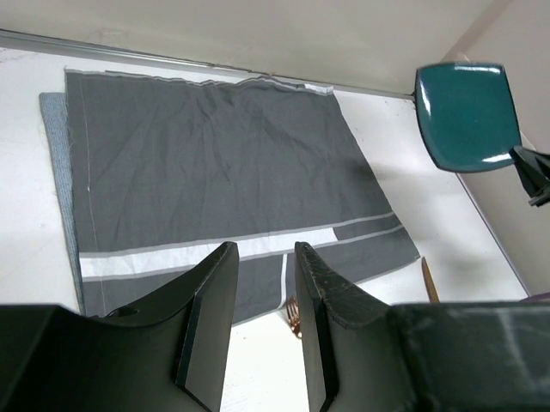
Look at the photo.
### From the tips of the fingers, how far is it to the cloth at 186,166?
Around 387 millimeters.

